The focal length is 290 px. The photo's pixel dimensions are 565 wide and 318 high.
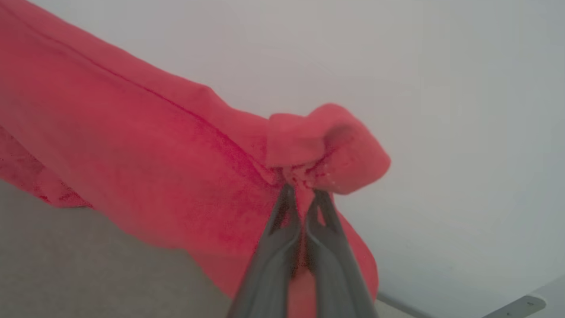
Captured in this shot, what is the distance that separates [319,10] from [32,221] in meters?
0.36

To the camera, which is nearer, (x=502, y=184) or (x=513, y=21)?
(x=513, y=21)

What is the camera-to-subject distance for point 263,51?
305 mm

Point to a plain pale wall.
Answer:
(482, 73)

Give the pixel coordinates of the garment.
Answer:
(114, 145)

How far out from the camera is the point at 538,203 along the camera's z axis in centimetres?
32.5

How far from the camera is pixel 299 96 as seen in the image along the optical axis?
32.7 centimetres

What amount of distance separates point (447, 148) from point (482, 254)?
196 mm

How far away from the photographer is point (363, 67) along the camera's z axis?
284mm

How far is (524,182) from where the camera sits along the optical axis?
0.31 m

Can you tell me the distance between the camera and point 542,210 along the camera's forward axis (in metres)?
0.33

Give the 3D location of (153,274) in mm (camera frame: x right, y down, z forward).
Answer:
(-126, 113, 300)

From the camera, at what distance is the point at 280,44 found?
0.29 metres

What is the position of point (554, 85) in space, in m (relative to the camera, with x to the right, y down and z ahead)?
(0.246, -0.065, 0.242)

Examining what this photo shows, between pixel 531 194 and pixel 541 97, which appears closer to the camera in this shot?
pixel 541 97

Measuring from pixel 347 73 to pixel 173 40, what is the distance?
7.81 inches

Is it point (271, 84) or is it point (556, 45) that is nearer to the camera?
point (556, 45)

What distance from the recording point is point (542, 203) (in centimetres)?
32.3

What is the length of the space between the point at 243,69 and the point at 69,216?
0.25 metres
